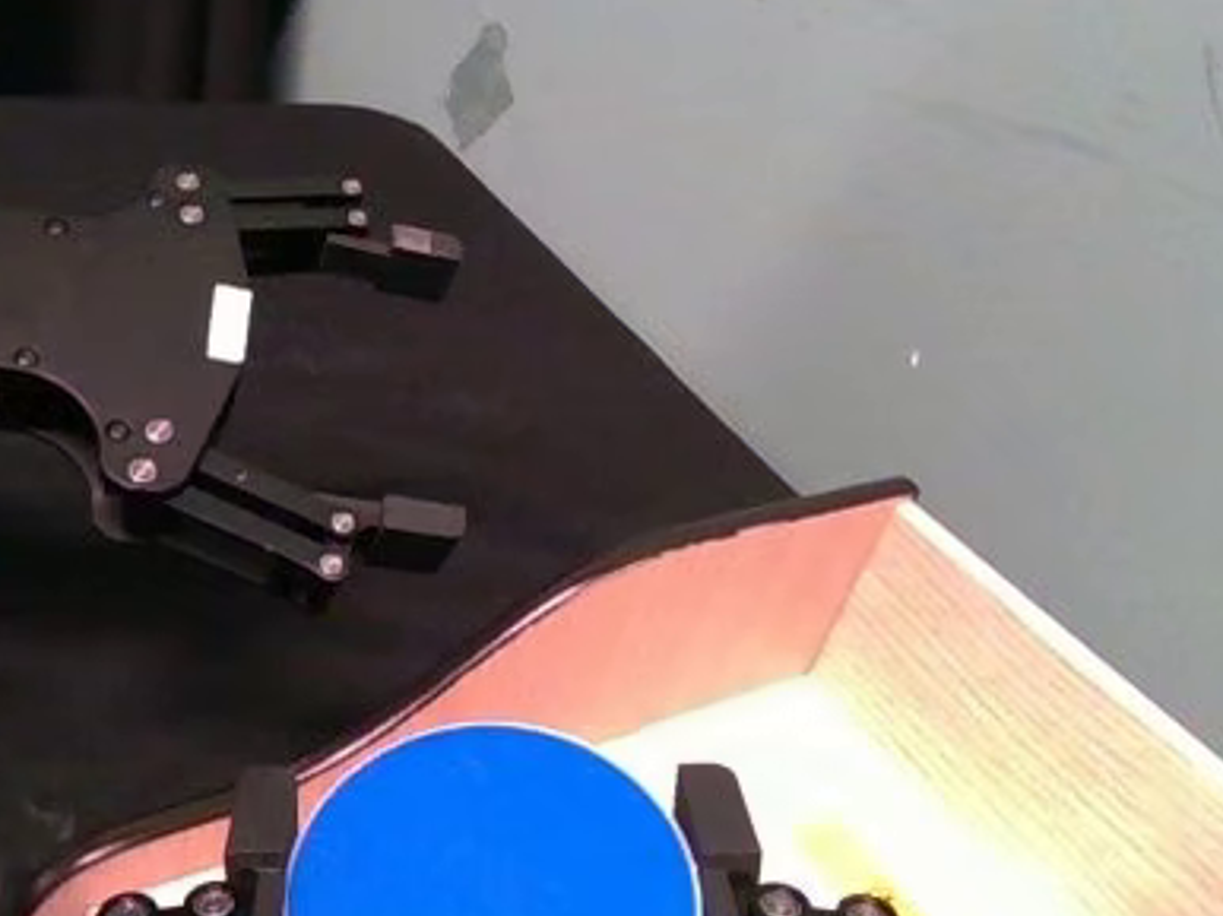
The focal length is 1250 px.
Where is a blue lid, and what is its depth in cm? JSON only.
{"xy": [489, 885], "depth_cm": 14.6}
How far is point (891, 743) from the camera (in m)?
0.274
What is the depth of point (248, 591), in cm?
40.4
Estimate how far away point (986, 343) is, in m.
0.431
